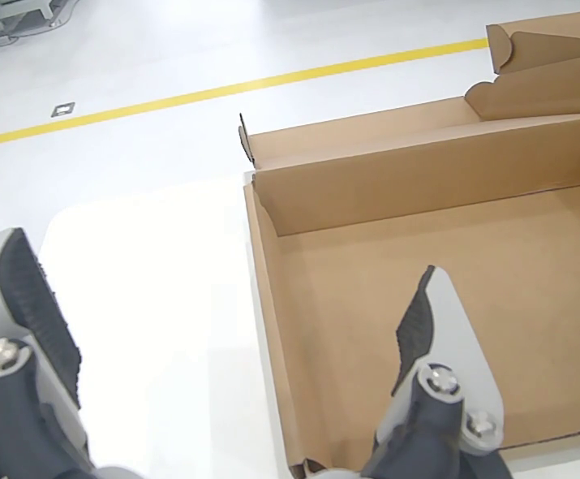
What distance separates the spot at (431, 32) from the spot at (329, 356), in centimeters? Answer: Somewhere around 235 cm.
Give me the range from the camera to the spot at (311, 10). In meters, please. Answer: Looks like 2.51 m.
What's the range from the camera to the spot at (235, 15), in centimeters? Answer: 260 cm, roughly.
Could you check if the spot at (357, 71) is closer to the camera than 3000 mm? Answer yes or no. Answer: Yes.
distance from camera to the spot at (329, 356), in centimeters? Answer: Roughly 28 cm.
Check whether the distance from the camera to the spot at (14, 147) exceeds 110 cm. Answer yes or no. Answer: Yes.
